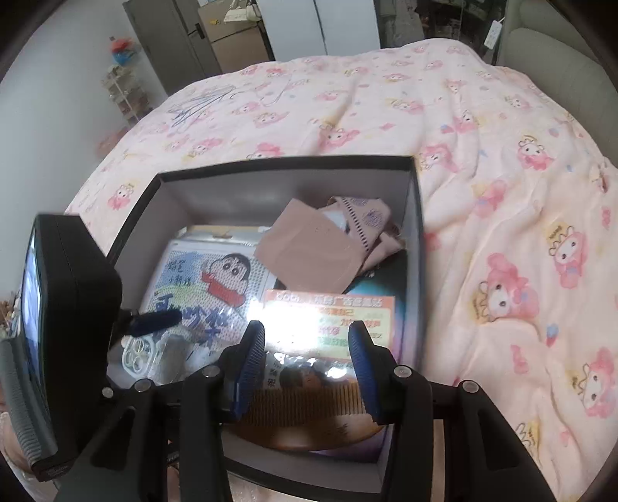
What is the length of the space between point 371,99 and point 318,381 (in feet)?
1.780

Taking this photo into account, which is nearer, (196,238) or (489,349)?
(489,349)

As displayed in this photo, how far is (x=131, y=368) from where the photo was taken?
19.5cm

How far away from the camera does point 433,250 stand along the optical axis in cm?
22.8

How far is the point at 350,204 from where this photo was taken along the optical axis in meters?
0.207

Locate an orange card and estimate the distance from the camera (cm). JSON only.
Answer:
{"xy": [332, 317], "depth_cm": 18.1}

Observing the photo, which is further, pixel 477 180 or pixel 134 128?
pixel 134 128

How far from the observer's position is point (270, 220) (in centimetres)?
27.2

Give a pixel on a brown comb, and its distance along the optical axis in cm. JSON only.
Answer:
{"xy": [309, 409], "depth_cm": 15.0}

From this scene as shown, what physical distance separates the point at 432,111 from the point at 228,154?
0.420 metres

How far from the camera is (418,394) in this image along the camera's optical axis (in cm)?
6.1

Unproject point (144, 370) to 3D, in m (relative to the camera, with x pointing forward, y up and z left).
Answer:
(0.193, -0.114, 0.174)

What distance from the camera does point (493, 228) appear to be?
0.209 m

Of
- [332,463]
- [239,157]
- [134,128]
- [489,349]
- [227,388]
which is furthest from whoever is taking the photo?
[134,128]

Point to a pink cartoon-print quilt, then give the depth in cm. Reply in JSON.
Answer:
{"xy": [483, 193], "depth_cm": 23.9}

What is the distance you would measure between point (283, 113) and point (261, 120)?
5.0 cm

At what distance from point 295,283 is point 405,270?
0.096 metres

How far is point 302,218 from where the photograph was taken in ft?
0.712

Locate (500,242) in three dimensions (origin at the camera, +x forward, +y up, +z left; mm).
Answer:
(198, 24, -214)

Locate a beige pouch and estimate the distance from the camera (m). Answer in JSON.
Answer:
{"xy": [309, 251], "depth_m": 0.206}

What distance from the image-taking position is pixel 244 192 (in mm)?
244

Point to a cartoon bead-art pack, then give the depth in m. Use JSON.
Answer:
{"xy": [209, 286], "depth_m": 0.224}
